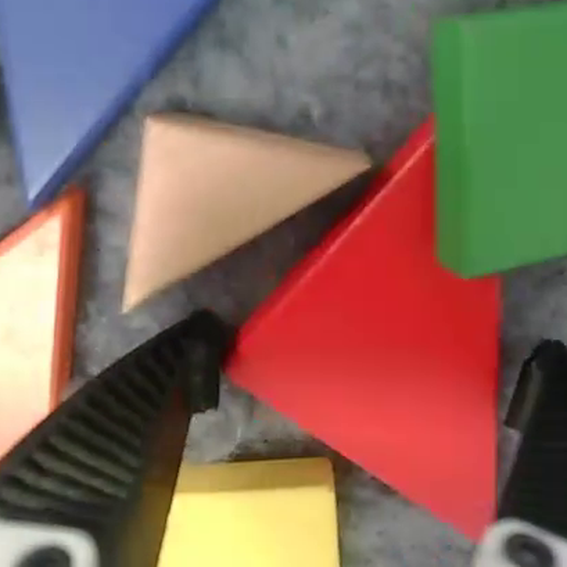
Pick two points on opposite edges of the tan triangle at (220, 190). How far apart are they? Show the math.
Actual span ≈ 2.2 cm
Edges: (177, 116), (249, 240)
Span in pixels = √((249 - 177)² + (240 - 116)²) = 143 px
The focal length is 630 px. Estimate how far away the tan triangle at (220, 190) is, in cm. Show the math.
Depth = focal length × actual span / span in pixels = 630 × 2.2 / 143 = 9.7 cm
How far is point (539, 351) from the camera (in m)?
0.109
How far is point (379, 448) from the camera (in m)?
0.112
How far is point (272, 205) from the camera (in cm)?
9.5
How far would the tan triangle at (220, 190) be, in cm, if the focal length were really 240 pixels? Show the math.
Depth = focal length × actual span / span in pixels = 240 × 2.2 / 143 = 3.7 cm
